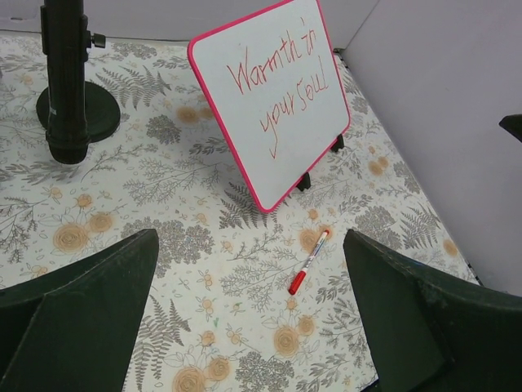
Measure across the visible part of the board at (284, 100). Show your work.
Actual size ~ 27.5 cm
Edges: (246, 16), (314, 163)
Size in pixels = sqrt((314 - 246)**2 + (163 - 16)**2) = 162 px
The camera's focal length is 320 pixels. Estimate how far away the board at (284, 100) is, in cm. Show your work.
Depth = focal length * actual size / size in pixels = 320 * 27.5 / 162 = 54.3 cm
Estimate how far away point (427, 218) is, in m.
0.717
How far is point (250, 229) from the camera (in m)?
0.524
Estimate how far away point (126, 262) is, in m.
0.116
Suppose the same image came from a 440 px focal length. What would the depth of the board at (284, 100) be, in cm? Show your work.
Depth = focal length * actual size / size in pixels = 440 * 27.5 / 162 = 74.7 cm
